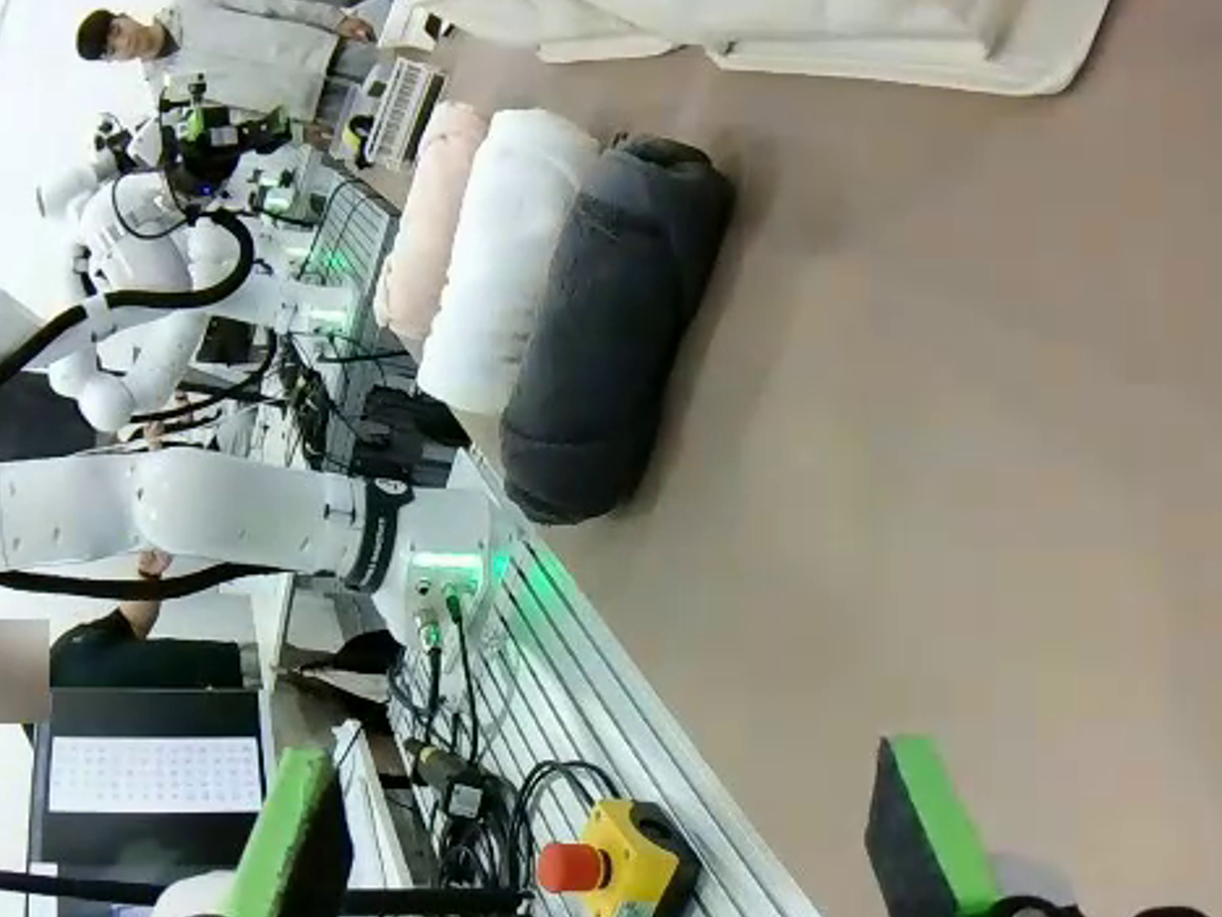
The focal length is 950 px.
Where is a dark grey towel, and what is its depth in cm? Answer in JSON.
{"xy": [638, 246], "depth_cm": 45.3}
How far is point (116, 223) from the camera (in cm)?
95.8
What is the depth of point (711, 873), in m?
0.639
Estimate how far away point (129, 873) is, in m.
1.053
